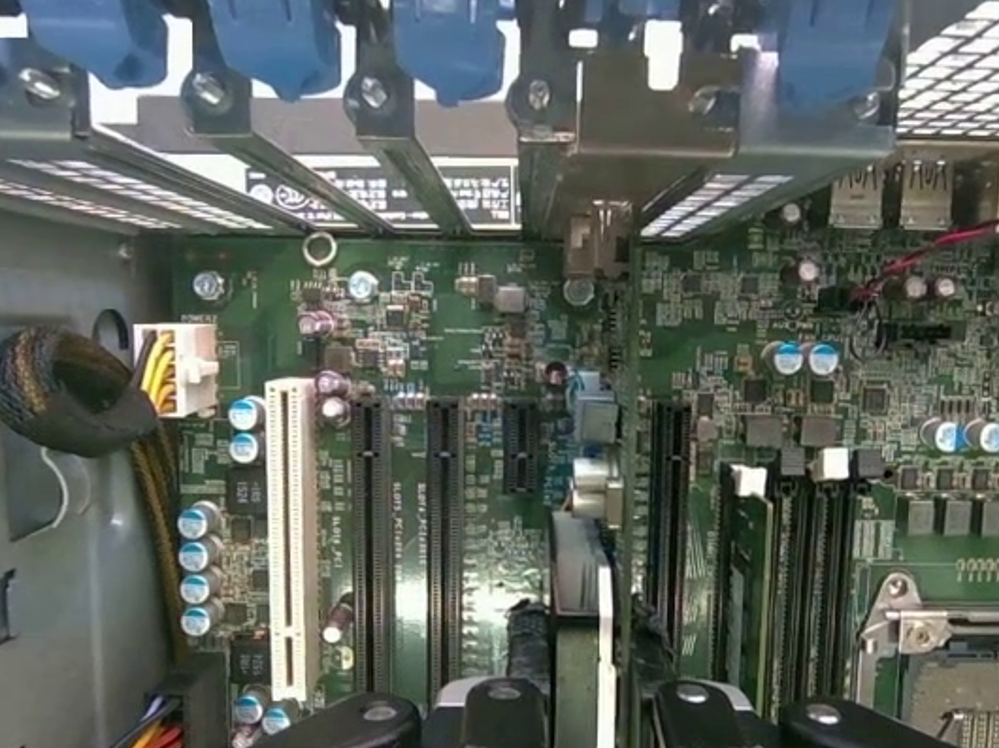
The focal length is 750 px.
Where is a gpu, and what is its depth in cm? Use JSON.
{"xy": [583, 684], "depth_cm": 12.7}
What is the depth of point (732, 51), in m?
0.091
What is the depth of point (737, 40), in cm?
9.1
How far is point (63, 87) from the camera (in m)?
0.090
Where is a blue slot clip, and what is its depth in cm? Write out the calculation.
Location: (445, 6)
Edge pixels: (393, 18), (498, 18)
Size in pixels = 498 - 393 = 105 px
Real size ~ 1.1 cm
Distance = focal length * real size / size in pixels = 750 * 1.1 / 105 = 7.9 cm
